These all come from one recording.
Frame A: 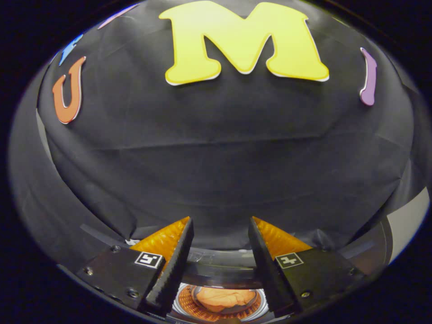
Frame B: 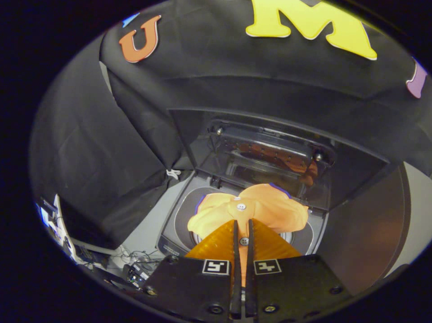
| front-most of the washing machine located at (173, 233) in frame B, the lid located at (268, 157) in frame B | the lid |
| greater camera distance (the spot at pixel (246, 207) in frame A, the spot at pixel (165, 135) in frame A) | the spot at pixel (246, 207) in frame A |
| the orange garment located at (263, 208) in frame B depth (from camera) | 5.2 in |
